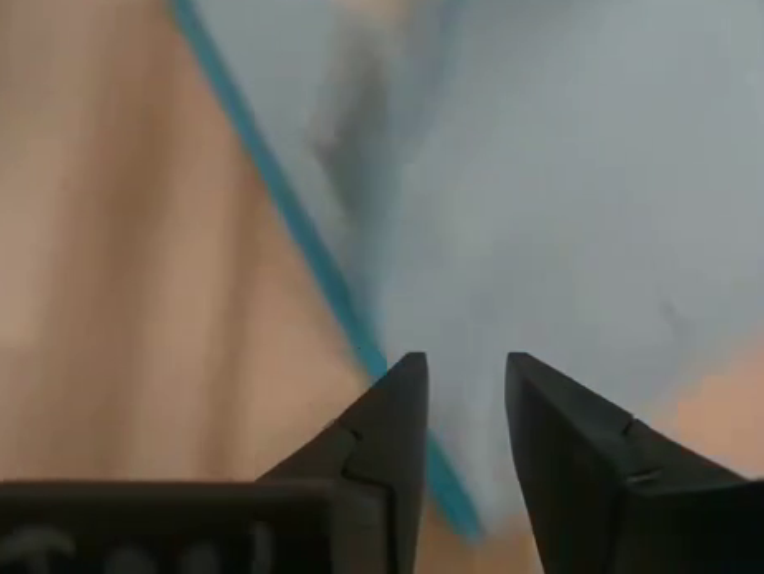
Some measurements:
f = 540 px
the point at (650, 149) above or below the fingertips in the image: above
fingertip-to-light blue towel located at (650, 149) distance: 11 cm
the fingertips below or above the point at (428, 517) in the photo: above
